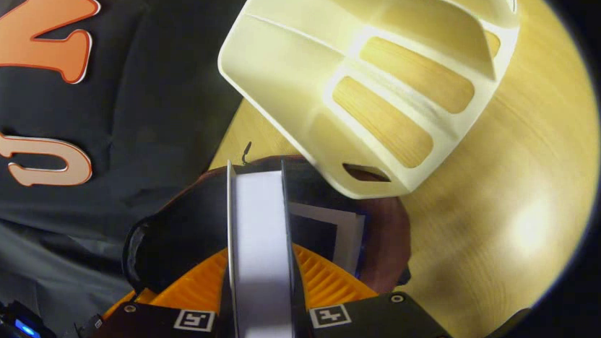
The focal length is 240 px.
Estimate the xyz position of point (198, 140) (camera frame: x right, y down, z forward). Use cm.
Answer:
(-26.6, -8.4, 56.5)

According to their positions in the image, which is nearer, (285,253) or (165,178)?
(285,253)

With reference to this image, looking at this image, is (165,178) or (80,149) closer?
(80,149)

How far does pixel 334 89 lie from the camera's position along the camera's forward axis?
12.79 inches

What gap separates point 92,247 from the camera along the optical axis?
1.656ft

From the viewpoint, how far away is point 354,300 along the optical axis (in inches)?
3.31

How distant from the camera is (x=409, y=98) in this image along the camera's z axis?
250mm

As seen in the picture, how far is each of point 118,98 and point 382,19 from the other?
0.496 m

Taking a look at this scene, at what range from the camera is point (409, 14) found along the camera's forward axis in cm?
22.2

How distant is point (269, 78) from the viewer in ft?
0.900

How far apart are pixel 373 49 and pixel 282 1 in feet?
0.467

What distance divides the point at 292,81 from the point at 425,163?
0.680 ft

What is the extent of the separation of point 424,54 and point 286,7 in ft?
0.583

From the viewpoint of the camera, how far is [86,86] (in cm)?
26.2

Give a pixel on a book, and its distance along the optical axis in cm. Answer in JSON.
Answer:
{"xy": [260, 263], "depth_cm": 11.4}

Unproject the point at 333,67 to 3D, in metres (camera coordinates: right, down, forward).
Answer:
(0.054, -0.165, 0.311)

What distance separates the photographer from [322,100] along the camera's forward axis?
335 mm
